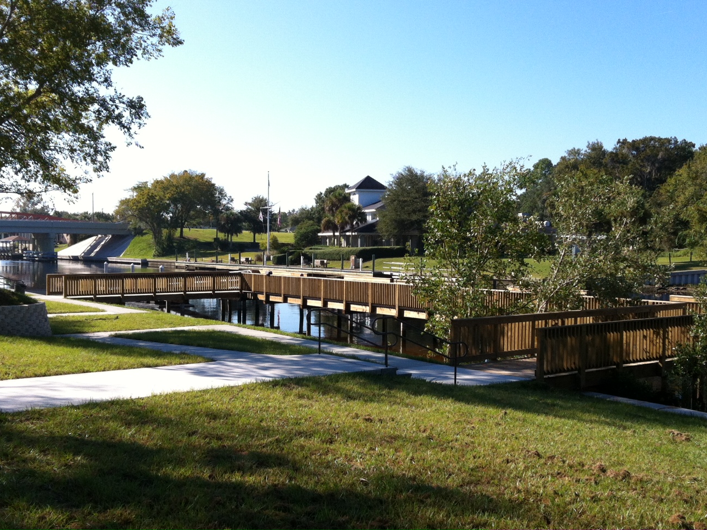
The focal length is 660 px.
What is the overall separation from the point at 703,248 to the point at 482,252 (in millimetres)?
20429

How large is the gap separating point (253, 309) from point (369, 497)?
121 feet

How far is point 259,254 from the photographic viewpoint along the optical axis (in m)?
79.9

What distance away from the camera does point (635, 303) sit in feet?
57.2

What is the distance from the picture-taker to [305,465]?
5.70 metres

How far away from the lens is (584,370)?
1253 centimetres

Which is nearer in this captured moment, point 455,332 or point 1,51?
point 455,332

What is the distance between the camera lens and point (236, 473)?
5355 millimetres

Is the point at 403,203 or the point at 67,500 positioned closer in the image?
the point at 67,500

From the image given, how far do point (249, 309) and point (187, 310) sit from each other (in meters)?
8.24

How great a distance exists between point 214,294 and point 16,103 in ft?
49.3

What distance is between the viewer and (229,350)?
516 inches

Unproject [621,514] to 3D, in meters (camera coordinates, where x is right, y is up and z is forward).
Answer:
(2.09, -1.94, 5.14)

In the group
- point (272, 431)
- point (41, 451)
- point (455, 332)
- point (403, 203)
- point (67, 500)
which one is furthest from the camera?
point (403, 203)

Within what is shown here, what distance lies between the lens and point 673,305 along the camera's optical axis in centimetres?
1728

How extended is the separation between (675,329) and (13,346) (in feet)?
44.6

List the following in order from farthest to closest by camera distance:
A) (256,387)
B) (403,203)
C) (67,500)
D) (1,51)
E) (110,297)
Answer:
(403,203)
(110,297)
(1,51)
(256,387)
(67,500)

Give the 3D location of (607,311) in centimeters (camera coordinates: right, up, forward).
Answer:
(582, -106, 1519)

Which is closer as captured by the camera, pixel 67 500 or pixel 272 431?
pixel 67 500

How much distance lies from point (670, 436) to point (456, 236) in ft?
31.1

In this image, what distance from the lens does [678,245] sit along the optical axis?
62388mm

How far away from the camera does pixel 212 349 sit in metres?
13.2

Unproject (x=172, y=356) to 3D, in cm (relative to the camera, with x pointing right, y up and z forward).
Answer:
(-321, -161, 1170)
